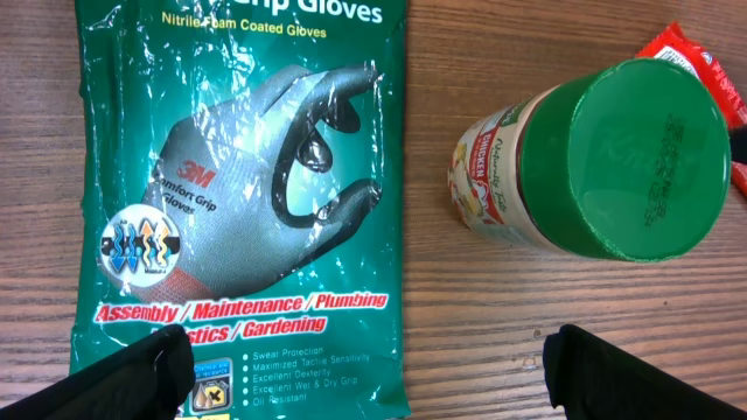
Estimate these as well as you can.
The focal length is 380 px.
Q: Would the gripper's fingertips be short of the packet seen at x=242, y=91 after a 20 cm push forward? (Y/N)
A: N
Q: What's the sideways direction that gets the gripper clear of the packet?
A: Right
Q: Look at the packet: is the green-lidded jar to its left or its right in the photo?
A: Right
